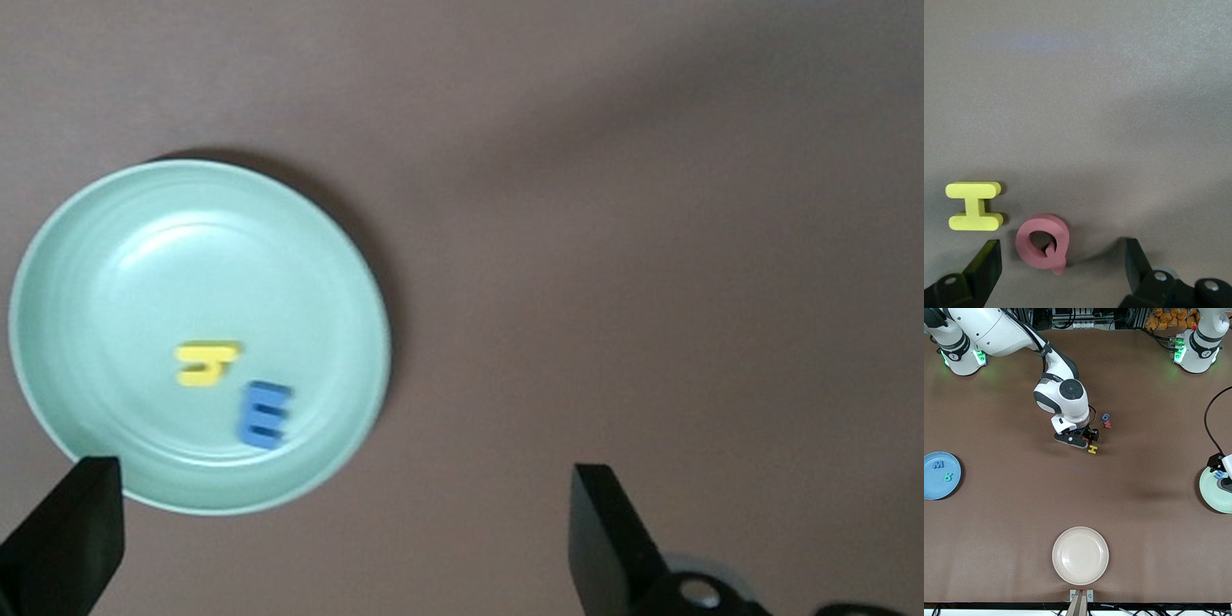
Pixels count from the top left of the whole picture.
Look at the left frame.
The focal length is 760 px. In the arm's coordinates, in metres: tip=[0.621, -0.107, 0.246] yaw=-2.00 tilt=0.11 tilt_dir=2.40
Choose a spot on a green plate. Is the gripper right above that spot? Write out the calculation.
Green plate: pixel (156, 266)
Spot straight below the gripper: (393, 238)
Error right in the image ≈ -0.129 m
Error up in the image ≈ -0.012 m
Image right, in the arm's axes = (cos(yaw), sin(yaw)) = (cos(-2.00), sin(-2.00)) = (-0.416, -0.909)
Image up, in the arm's axes = (-sin(yaw), cos(yaw)) = (0.909, -0.416)
Move = error right × image right + error up × image up = -0.129 × (-0.416, -0.909) + (-0.012) × (0.909, -0.416) = (0.043, 0.122) m
Target = tip + move = (0.621, -0.107) + (0.043, 0.122) = (0.664, 0.015) m
Distance to move = √(0.043² + 0.122²) = 0.129 m
Lined up (within 0.02 m)? 0.129 ≥ 0.02, so no
